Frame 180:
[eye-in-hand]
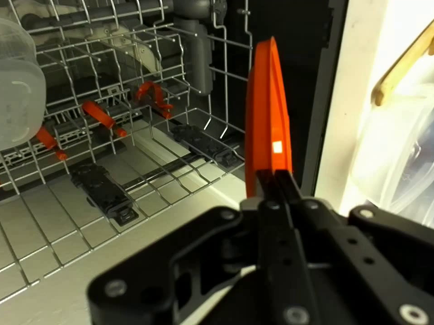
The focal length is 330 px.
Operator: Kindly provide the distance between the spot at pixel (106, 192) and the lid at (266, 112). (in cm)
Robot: roughly 41.0 cm
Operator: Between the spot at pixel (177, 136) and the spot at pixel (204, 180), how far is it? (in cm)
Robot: roughly 13.9 cm
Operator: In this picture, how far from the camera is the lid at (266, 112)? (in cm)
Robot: roughly 18.2 cm
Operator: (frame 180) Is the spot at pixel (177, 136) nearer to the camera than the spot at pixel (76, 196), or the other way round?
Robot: the spot at pixel (76, 196)
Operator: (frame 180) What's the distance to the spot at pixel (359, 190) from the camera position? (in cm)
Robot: roughly 39.4 cm
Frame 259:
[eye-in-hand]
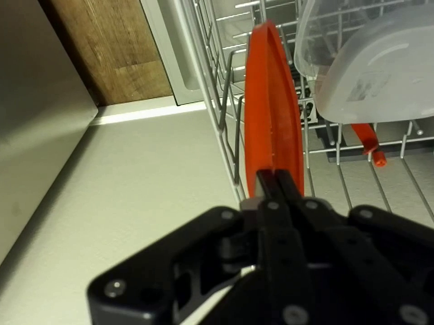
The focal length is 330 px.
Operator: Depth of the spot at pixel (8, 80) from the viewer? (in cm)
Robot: roughly 66.9 cm
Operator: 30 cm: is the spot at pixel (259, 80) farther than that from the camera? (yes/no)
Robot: no
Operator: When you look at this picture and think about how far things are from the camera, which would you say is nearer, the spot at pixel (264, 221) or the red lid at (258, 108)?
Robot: the spot at pixel (264, 221)
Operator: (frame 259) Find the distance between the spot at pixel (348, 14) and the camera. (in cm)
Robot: roughly 26.3 cm
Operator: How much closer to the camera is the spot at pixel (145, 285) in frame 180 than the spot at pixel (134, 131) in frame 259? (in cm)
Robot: 80.5 cm
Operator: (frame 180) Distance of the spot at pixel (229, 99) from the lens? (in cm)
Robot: roughly 62.4 cm
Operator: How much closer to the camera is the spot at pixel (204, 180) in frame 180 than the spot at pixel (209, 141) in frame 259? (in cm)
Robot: 19.7 cm
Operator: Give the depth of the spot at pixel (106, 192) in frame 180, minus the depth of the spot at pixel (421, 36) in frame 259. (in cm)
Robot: 32.6 cm
